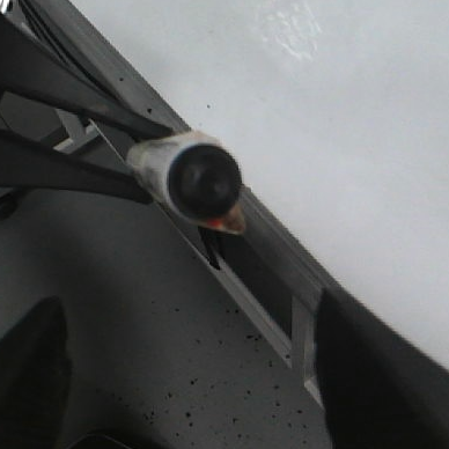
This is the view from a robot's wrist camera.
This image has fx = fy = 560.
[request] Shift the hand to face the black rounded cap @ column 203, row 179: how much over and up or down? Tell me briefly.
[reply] Shift 0.002m right and 0.027m up.
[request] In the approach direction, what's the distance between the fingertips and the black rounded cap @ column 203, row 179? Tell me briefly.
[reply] Looks like 0.018m.
